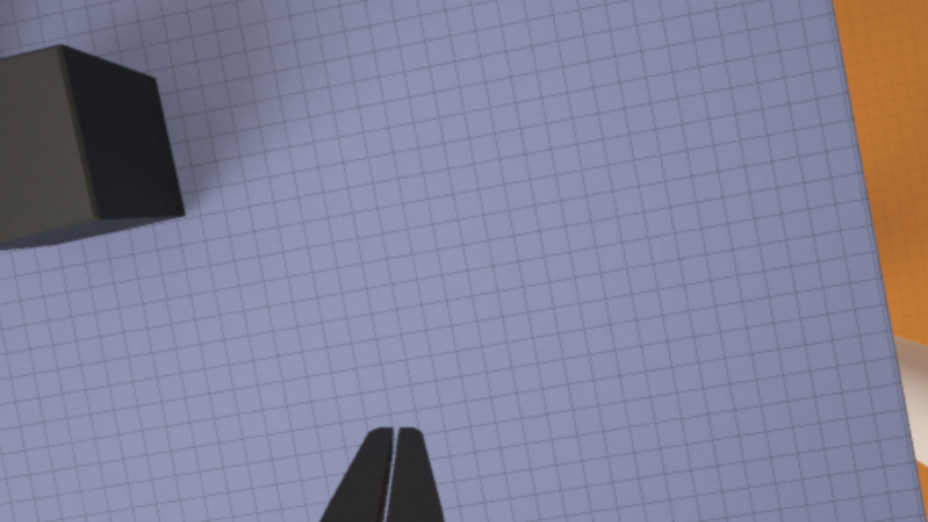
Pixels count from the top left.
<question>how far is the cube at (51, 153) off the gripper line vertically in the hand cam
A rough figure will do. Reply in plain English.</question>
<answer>Just 31 millimetres up.</answer>
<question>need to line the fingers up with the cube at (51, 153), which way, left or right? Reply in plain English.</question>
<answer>From what I can see, left.</answer>
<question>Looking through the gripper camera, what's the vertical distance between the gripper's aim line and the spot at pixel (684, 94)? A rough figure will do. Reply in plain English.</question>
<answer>Move 42 millimetres up.</answer>
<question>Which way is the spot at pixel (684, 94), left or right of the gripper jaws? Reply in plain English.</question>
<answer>Right, judging by the image.</answer>
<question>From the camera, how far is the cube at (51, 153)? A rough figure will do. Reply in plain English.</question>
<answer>About 183 millimetres from the camera.</answer>
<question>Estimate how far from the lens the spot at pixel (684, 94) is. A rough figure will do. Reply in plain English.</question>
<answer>It's about 224 millimetres away.</answer>
